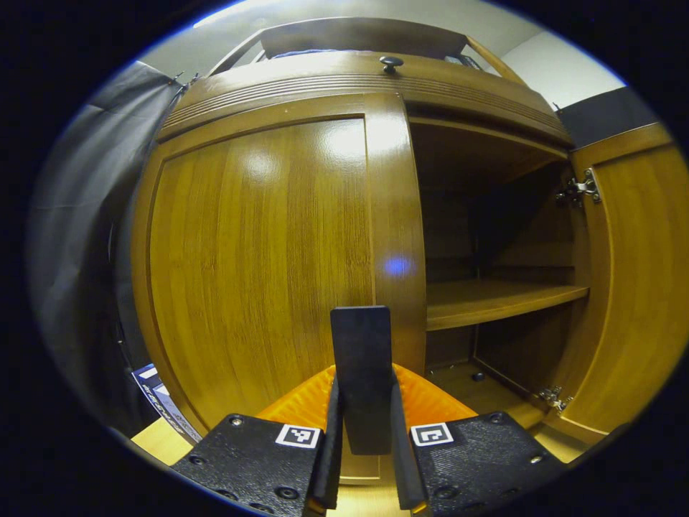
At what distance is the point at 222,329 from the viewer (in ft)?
0.497

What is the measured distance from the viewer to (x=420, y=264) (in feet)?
0.466

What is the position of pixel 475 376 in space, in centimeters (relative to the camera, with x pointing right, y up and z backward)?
(30.8, -32.3, -41.5)

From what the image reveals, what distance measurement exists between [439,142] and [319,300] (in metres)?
0.223

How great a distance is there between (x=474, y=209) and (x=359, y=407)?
0.523 metres

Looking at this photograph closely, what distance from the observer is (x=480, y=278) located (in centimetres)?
43.0

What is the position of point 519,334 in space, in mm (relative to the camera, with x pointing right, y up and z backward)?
(333, -166, -324)

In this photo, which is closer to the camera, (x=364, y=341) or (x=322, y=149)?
(x=364, y=341)

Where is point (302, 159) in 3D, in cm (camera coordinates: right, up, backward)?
(-3.2, 8.2, -15.2)

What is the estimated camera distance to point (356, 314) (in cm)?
11.0

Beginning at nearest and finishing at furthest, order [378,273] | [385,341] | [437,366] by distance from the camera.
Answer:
[385,341] → [378,273] → [437,366]

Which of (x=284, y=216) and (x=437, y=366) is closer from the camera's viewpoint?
(x=284, y=216)

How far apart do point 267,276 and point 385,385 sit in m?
0.108

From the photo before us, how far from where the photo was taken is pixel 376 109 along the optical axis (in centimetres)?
14.6

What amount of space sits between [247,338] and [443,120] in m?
0.277

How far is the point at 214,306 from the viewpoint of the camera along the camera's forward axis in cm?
15.2

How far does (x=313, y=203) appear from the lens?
0.497ft

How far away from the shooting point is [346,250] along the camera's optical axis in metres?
0.150

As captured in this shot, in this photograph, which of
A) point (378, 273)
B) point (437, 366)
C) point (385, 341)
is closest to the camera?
point (385, 341)

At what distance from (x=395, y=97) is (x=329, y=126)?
0.218 ft

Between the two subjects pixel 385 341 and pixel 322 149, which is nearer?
pixel 385 341

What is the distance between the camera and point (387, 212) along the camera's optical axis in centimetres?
14.5

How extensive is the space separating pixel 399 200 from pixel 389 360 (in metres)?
0.111
